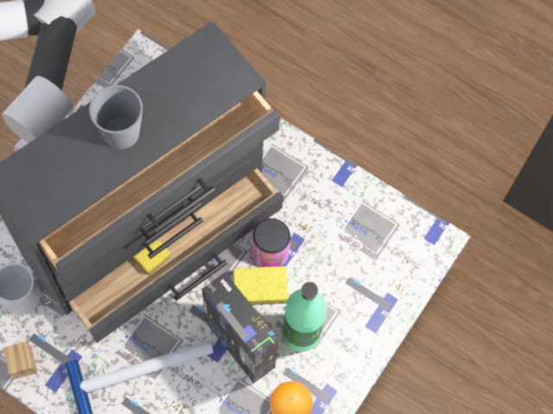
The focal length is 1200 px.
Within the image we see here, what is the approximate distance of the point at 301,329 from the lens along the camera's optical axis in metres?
2.209

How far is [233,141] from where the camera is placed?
81.15 inches

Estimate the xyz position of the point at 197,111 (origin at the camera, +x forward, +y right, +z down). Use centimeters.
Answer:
(206.7, -13.6, -16.5)

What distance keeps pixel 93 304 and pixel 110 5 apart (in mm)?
1565

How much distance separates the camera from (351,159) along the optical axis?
139.36 inches

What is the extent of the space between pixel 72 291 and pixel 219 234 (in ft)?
1.037

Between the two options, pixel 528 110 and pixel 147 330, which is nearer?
pixel 147 330

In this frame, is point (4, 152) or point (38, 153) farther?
point (4, 152)

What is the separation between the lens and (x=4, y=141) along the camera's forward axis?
3.528m

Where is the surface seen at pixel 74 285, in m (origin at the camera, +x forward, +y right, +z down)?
(2.229, -0.375, 0.145)

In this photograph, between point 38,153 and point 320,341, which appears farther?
point 320,341

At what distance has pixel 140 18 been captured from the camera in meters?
3.686

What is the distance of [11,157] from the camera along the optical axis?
6.650 ft

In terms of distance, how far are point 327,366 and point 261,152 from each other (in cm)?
44.0

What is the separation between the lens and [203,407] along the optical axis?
2319mm

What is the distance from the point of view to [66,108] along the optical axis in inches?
86.35

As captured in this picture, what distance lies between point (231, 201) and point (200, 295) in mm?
207
